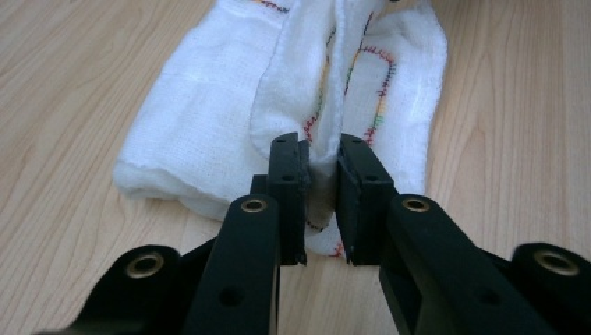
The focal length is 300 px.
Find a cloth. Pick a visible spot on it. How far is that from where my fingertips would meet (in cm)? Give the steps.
Where the fingertips would meet: at (322, 173), depth ≈ 11.2 cm
Cloth: at (317, 69), depth ≈ 11.1 cm
Forward = object depth − fingertip depth = 11.1 − 11.2 = -0.1 cm
Right of the fingertips ≈ -0.2 cm
Down from the fingertips ≈ -3.8 cm
Total distance = √(forward² + right² + down²) = √((-0.1)² + (-0.2)² + (-3.8)²) = 3.8 cm
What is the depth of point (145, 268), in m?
0.061
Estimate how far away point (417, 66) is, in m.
0.157
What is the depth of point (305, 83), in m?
0.107
